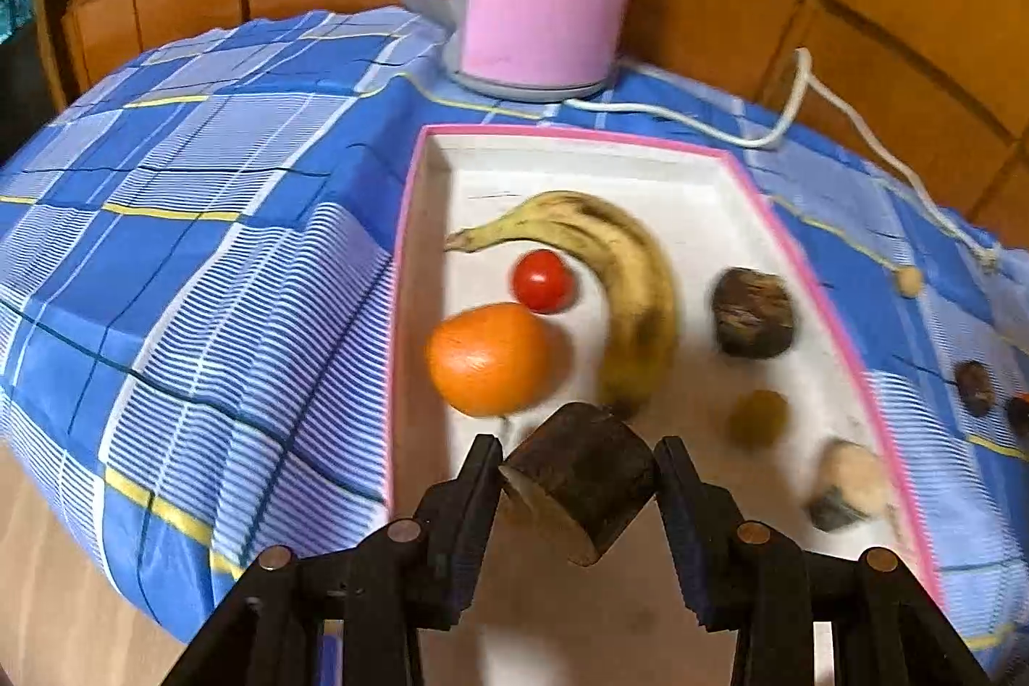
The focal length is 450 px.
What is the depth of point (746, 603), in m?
0.062
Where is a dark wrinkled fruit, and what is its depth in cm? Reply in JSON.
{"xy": [754, 314], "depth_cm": 18.3}
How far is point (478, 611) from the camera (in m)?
0.115
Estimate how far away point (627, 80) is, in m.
0.363
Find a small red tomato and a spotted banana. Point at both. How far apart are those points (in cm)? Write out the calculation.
Small red tomato: at (542, 281), depth: about 17.4 cm
Spotted banana: at (623, 274), depth: about 18.0 cm
Difference in the image plane: about 3.3 cm
Depth difference = 18.0 - 17.4 = 0.6 cm
Straight-line distance = sqrt(difference in the image plane^2 + depth difference^2) = sqrt(3.3^2 + 0.6^2) = 3.4 cm
